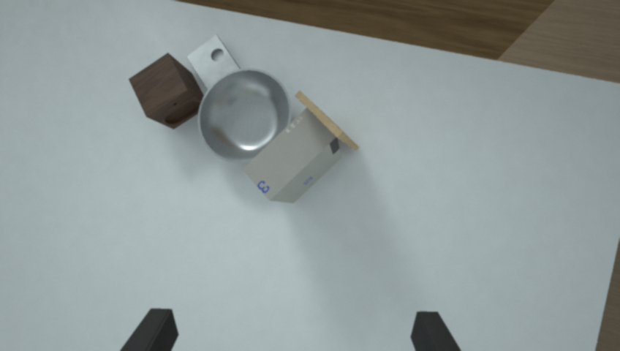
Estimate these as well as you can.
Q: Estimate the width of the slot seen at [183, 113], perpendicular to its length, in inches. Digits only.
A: 1
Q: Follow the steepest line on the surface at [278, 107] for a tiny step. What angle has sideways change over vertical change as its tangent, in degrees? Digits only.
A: 52
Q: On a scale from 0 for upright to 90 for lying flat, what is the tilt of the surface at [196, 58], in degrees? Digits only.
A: 90
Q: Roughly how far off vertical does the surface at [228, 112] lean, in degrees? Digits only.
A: 59
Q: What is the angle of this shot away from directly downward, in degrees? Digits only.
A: 12
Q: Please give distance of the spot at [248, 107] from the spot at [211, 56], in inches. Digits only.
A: 4
